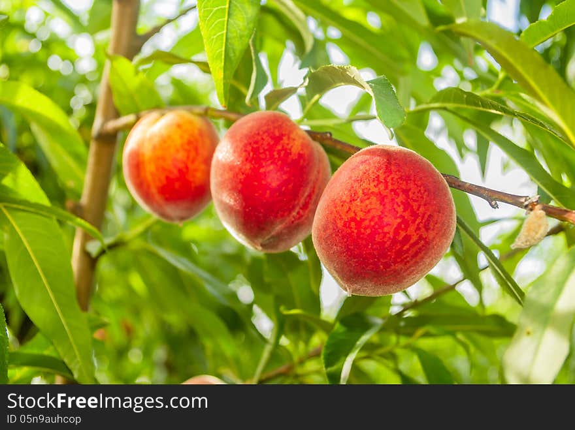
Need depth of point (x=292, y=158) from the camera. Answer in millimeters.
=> approximately 485 millimeters
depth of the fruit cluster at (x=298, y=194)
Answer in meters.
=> approximately 0.490 meters
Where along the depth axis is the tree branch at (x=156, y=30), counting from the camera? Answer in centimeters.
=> approximately 64.7 centimeters
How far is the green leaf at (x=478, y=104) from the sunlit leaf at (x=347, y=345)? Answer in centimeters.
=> approximately 15.8 centimeters
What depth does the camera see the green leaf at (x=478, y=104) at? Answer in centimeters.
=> approximately 47.1 centimeters
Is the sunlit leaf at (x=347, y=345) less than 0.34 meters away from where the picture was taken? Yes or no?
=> no
